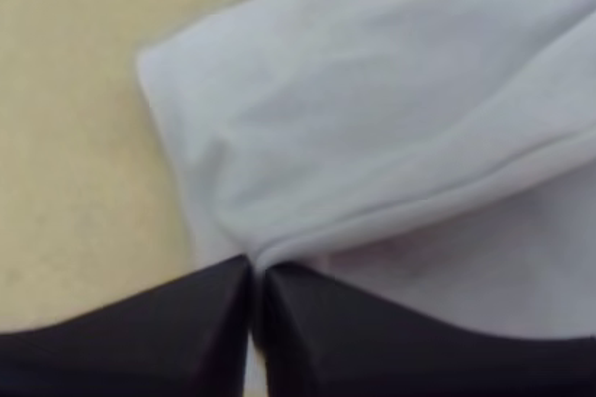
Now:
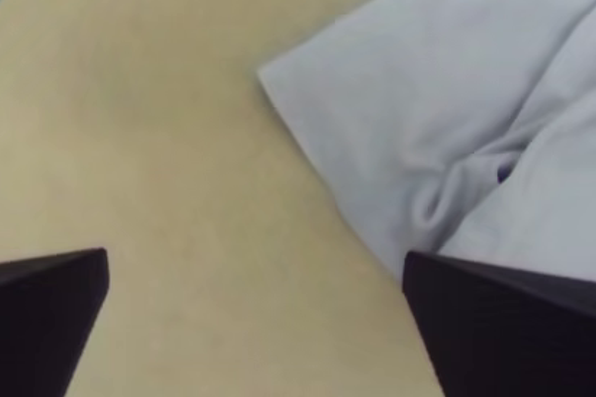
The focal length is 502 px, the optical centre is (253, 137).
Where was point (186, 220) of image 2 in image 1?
[51, 189]
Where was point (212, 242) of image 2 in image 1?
[65, 216]
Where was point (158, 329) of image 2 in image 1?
[3, 286]
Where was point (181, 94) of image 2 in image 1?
[85, 68]
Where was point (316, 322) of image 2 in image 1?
hidden
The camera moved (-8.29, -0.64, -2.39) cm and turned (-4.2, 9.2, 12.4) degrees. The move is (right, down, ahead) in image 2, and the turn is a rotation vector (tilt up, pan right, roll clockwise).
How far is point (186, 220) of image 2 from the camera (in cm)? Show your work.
Match in image 1: (51, 189)
Lens distortion: too large to triangulate
Depth ~ 21.0 cm
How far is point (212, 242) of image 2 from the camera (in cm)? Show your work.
Match in image 1: (65, 216)
Lens distortion: too large to triangulate
Depth ~ 20.6 cm
